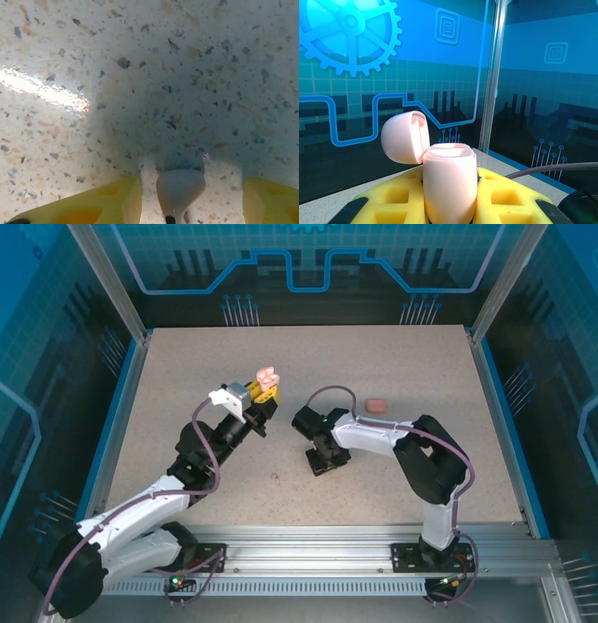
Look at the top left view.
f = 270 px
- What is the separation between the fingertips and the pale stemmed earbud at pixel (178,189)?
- around 0.8 cm
